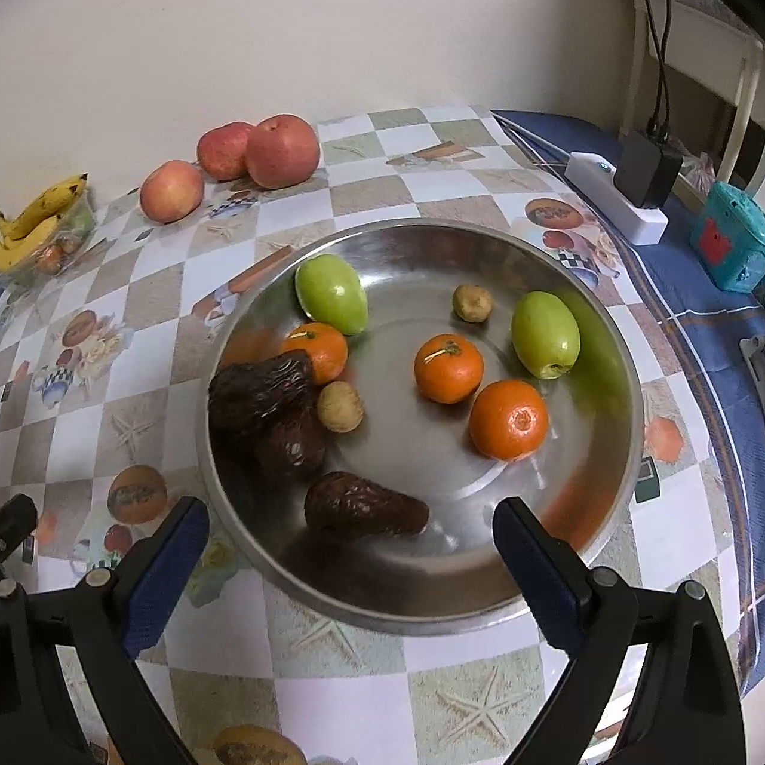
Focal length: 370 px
the small tan fruit at (338, 405) width across:
22 mm
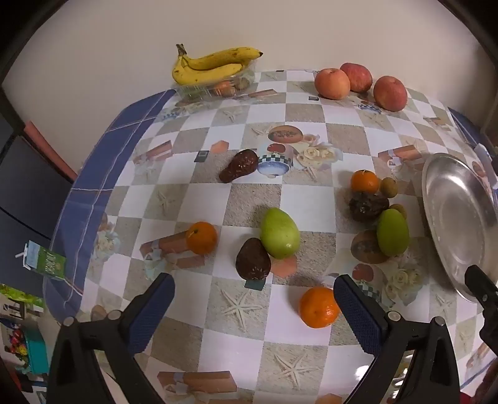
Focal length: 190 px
the green mango at (279, 229) width across:
36 mm
